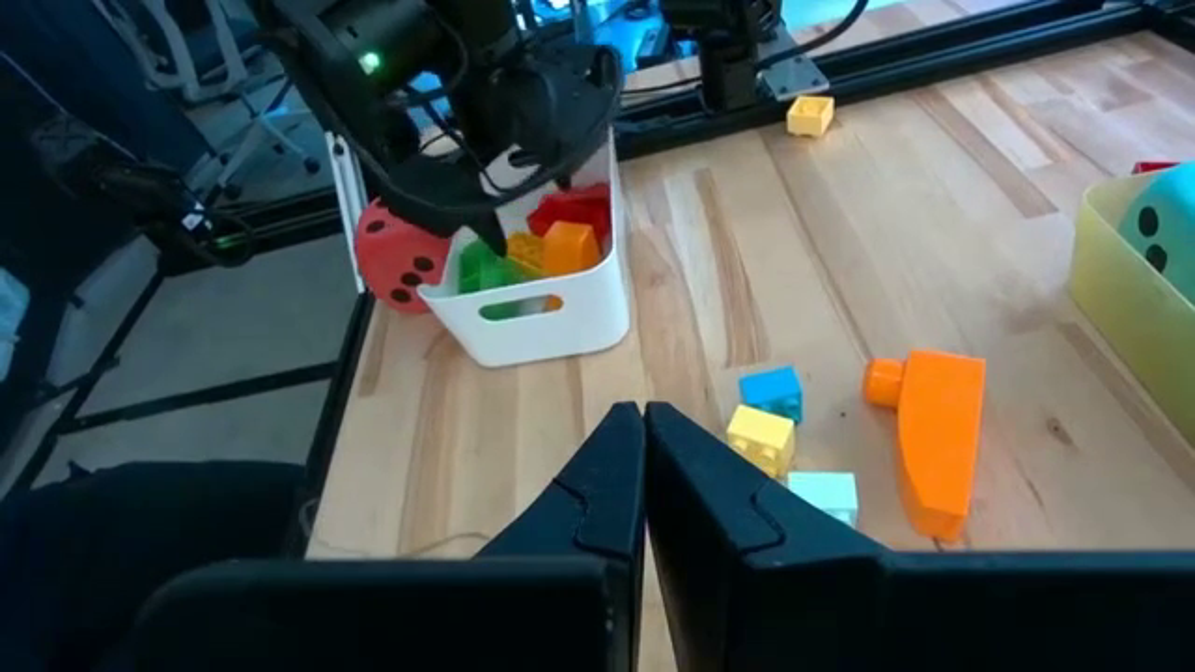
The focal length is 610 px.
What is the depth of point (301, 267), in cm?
222.1
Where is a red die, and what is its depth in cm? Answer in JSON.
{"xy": [400, 251], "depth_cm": 46.8}
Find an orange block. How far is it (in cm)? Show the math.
Position in the image: (927, 385)
Edges: (911, 520), (927, 351)
Apparent span = √((927 − 911)² + (520 − 351)²) = 170 px
Physical span ≈ 9.3 cm
Depth = focal length × physical span ÷ apparent span = 610 × 9.3 ÷ 170 = 33.4 cm
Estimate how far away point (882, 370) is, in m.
0.341
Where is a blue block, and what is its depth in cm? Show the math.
Position in the image: (770, 391)
Edges: (740, 394), (801, 394)
Apparent span = 801 − 740 = 61 px
Physical span ≈ 3.4 cm
Depth = focal length × physical span ÷ apparent span = 610 × 3.4 ÷ 61 = 34.0 cm
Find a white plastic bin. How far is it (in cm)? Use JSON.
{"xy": [579, 329], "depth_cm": 41.6}
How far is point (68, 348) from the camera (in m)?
2.258
